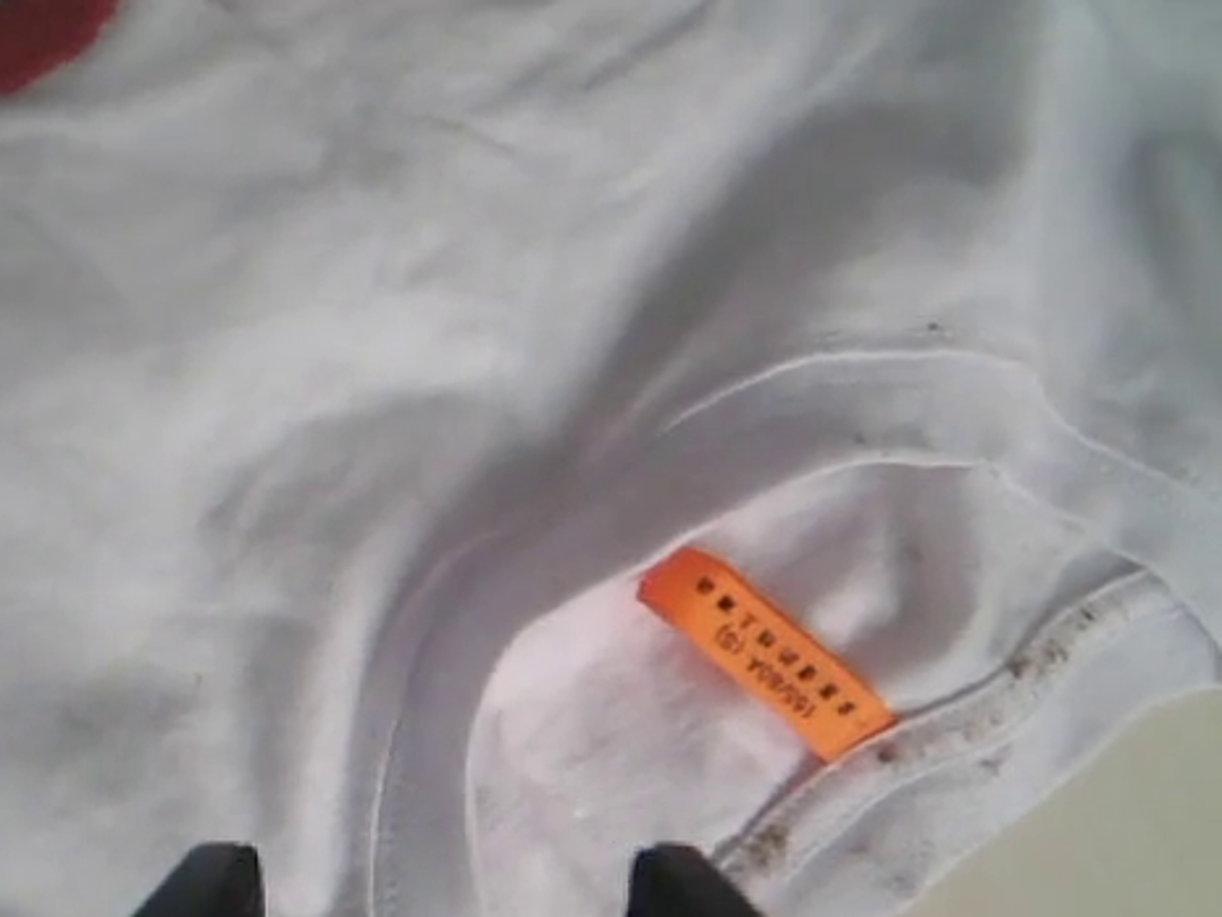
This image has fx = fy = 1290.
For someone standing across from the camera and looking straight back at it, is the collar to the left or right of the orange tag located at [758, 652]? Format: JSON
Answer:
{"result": "right"}
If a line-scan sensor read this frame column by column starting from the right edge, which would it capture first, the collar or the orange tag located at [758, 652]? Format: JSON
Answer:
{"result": "the orange tag"}
